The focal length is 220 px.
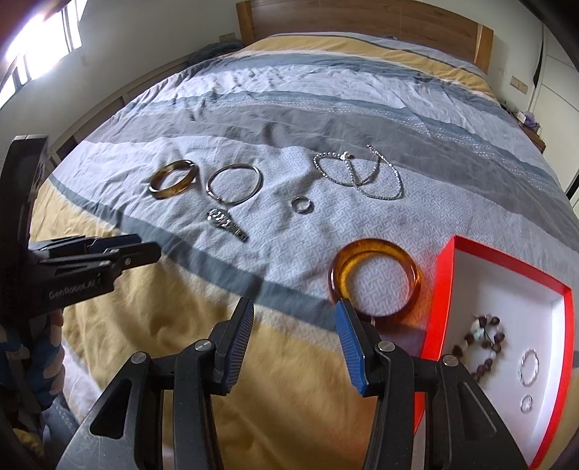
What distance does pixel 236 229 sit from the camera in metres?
0.219

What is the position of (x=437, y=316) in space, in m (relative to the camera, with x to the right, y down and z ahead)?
(0.104, 0.051, 0.133)

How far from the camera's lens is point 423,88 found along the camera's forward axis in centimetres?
49.0

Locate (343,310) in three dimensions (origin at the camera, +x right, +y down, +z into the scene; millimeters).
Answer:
(24, 31, 104)

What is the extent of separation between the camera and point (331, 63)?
633 mm

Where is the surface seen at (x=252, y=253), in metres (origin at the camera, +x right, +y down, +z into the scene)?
(-0.039, 0.007, 0.201)

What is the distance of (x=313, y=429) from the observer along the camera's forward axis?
115 mm

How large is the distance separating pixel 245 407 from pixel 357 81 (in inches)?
28.57

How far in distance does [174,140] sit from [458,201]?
0.457m

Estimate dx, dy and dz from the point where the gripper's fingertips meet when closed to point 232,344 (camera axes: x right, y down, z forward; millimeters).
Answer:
(-25, 1, -52)

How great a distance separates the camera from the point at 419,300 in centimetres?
15.9

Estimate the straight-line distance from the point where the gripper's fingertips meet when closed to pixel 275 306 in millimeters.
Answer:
46

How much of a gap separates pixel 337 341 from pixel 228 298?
9.5 centimetres

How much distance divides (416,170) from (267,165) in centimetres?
19.1

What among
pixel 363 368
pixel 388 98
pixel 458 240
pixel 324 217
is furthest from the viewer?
pixel 388 98

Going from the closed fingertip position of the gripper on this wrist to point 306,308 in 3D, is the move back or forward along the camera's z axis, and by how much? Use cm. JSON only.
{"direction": "forward", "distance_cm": 3.9}

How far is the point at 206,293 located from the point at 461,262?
22.9cm

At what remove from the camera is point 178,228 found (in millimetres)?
219

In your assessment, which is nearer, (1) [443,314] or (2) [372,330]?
(2) [372,330]

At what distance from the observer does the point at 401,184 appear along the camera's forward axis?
22.9cm

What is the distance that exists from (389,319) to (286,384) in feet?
0.287

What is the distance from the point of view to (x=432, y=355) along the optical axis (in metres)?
0.115

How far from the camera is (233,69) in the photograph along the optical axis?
713 millimetres

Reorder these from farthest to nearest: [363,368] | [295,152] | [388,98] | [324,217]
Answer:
[388,98]
[295,152]
[324,217]
[363,368]

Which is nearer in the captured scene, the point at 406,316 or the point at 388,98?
the point at 406,316

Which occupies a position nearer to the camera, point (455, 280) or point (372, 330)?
point (372, 330)

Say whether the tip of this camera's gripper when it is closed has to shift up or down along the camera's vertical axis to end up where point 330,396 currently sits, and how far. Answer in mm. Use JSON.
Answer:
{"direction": "down", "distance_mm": 68}
